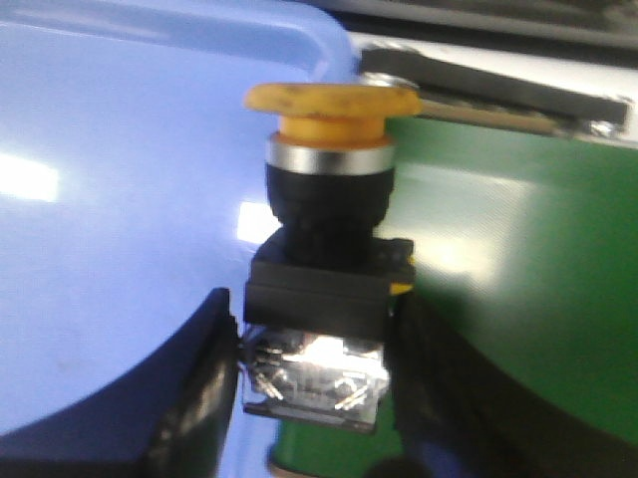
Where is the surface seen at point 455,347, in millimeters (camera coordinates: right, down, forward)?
(26, 25, 95)

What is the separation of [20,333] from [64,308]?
0.095 ft

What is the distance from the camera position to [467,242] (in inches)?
7.40

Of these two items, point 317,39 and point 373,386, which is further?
point 317,39

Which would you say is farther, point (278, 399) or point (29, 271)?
point (29, 271)

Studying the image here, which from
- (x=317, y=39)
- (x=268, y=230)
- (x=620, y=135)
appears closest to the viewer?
(x=620, y=135)

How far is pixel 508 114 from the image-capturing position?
0.189 m

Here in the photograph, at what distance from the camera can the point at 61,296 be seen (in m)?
0.272

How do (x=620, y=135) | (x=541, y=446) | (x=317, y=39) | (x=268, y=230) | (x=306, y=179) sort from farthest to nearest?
(x=268, y=230) > (x=317, y=39) > (x=620, y=135) > (x=306, y=179) > (x=541, y=446)

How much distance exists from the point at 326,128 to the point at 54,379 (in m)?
0.252

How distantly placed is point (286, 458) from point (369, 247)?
0.127 metres

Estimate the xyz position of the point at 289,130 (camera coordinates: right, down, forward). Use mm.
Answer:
(-7, -18, 105)

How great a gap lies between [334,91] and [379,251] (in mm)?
42

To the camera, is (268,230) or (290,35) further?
(268,230)

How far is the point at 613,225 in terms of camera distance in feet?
0.597

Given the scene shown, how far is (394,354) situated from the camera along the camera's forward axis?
0.115 meters

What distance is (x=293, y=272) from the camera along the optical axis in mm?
106

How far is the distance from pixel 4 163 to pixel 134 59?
9.3 cm

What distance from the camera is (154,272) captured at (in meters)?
0.269

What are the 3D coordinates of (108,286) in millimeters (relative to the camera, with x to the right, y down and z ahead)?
(-116, 38, 271)

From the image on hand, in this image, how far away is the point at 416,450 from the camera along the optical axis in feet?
0.331

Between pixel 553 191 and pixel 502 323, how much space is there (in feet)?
0.174

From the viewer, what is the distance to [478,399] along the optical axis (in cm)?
7.8
